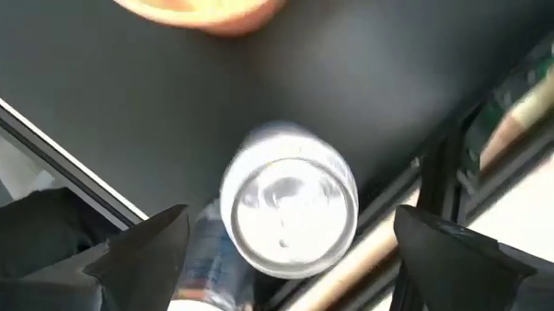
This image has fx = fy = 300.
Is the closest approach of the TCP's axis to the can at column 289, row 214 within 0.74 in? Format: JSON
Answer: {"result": true}
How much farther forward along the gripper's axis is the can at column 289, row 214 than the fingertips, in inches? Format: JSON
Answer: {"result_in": 0.7}
